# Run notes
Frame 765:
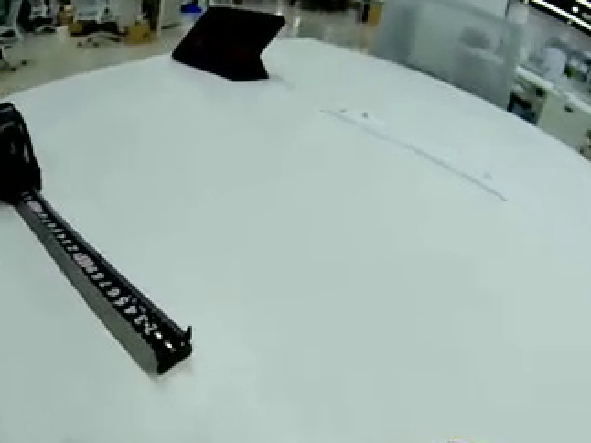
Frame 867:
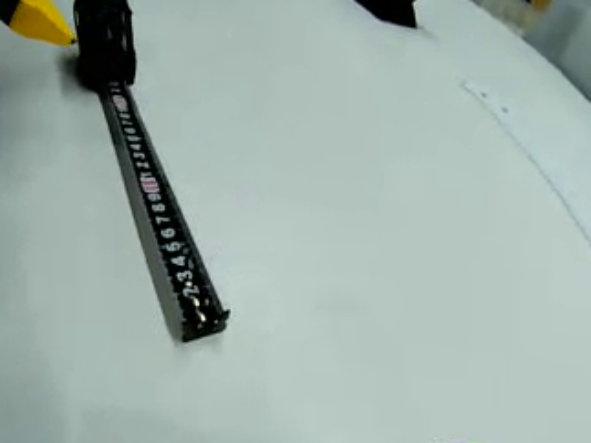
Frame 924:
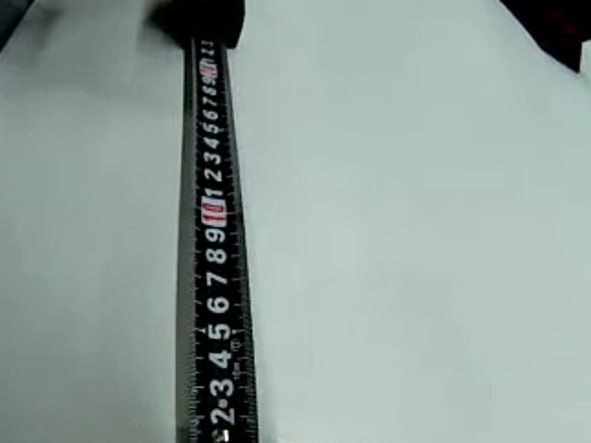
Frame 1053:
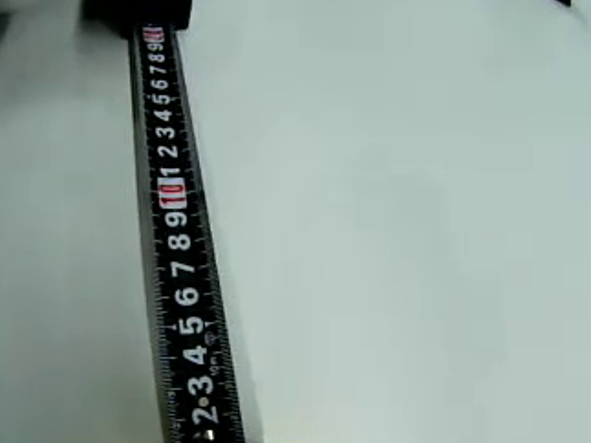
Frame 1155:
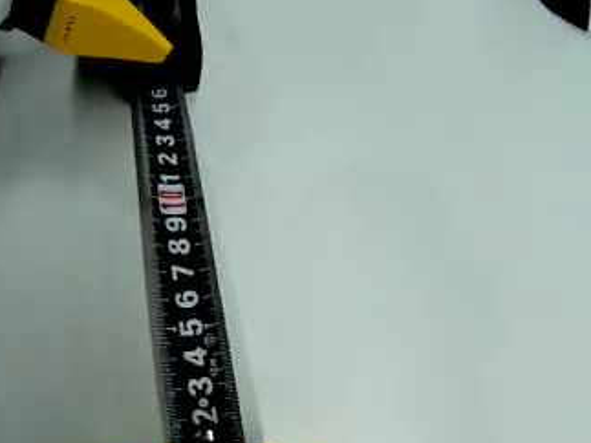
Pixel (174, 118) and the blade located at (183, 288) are 76mm apart.
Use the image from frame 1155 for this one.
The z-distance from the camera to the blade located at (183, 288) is 120mm.
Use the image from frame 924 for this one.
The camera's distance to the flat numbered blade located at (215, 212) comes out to 163mm.
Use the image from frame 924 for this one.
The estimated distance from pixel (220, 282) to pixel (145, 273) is 32mm.
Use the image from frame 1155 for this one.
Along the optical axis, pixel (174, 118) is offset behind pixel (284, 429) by 30mm.
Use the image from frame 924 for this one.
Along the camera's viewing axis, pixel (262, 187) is 181mm out.
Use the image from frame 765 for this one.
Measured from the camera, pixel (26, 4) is 3585mm away.
